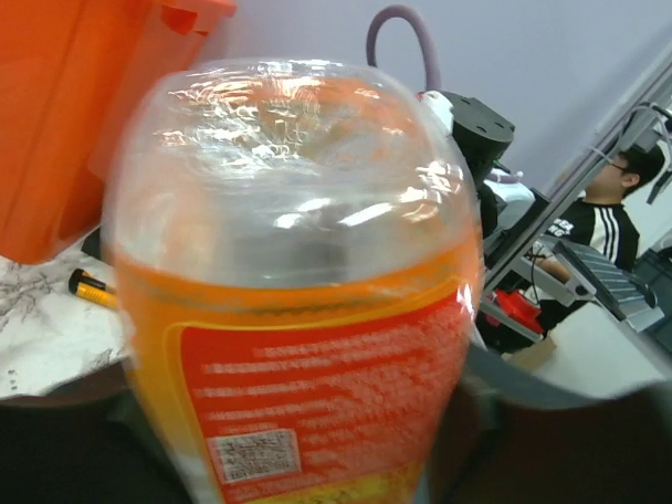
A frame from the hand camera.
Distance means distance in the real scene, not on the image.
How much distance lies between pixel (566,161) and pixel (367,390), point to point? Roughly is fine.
827 mm

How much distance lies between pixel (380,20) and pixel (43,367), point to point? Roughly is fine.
626 mm

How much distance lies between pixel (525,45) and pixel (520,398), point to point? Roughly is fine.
746 mm

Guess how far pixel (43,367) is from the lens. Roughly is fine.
452 mm

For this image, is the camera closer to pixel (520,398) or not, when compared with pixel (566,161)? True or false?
true

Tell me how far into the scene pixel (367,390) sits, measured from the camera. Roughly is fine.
71 mm

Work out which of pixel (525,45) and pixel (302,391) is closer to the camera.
pixel (302,391)

